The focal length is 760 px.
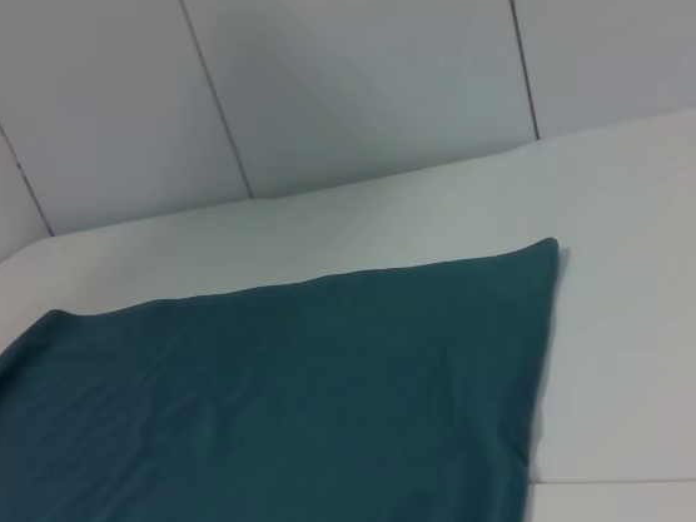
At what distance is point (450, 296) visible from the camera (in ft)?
1.96

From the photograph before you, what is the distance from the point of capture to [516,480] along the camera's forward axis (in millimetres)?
386

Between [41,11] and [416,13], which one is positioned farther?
[41,11]

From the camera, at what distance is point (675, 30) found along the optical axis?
811mm

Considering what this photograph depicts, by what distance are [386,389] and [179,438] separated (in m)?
0.15

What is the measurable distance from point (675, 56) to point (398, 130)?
0.32 meters

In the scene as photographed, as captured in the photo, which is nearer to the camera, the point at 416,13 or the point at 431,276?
the point at 431,276

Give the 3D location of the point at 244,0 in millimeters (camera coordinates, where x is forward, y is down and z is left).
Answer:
(940, -318, 126)

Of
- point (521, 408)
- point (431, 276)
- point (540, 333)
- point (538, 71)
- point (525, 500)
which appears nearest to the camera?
point (525, 500)

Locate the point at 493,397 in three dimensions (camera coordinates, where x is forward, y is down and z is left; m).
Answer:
(0.456, 0.082, -0.088)

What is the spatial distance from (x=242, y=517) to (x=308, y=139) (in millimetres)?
643

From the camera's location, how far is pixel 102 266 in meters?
0.96

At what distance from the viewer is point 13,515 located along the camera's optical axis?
491mm

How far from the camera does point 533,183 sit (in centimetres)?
78.4

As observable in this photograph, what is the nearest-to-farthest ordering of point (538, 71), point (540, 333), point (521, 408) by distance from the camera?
point (521, 408)
point (540, 333)
point (538, 71)

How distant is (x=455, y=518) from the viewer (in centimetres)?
37.2

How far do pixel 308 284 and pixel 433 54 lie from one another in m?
0.35

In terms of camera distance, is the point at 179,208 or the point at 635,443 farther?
the point at 179,208

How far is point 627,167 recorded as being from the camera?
0.75 m

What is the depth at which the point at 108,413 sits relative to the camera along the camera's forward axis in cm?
58.2

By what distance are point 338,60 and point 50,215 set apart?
54.5 cm

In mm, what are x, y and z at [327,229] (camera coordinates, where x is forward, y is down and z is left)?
(844, -35, 23)

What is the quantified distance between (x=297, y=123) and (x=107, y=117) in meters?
0.29
